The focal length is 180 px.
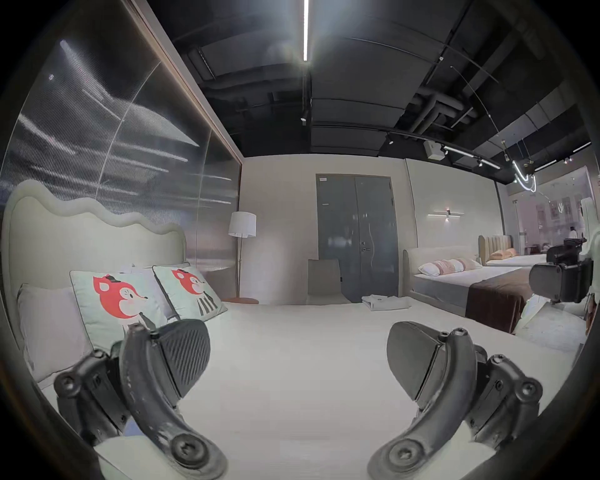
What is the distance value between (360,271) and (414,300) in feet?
5.740

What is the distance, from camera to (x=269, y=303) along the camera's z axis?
278.3cm

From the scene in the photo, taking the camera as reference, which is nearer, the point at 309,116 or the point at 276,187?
the point at 309,116

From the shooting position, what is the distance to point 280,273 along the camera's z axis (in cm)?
284.9

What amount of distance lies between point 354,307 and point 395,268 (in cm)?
216.0

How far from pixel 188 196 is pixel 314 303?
5.526 feet

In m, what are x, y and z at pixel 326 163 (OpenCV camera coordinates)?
(0.469, -1.403, 3.066)

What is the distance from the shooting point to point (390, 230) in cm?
293.8

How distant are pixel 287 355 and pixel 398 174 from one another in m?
3.614

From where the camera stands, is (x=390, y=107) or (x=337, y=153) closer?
(x=390, y=107)

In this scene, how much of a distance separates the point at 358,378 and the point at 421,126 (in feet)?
14.163

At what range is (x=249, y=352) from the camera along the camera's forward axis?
591 millimetres

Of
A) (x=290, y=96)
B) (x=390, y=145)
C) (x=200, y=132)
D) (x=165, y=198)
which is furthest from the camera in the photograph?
(x=390, y=145)

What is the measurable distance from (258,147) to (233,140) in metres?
0.636

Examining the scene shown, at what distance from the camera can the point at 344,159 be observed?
10.076ft

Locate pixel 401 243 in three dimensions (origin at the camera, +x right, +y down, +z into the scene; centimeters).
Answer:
(182.9, 7.2, 290.9)

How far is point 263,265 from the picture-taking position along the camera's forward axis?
2.858 m

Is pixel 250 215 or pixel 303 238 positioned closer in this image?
pixel 250 215

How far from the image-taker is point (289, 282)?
2838 mm

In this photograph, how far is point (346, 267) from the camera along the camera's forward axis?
2.888 meters

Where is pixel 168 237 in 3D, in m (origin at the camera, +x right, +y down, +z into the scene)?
(-1.074, -0.016, 1.194)

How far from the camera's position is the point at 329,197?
3.005m

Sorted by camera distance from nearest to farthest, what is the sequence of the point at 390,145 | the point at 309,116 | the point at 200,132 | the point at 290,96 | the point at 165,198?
the point at 165,198, the point at 200,132, the point at 309,116, the point at 290,96, the point at 390,145
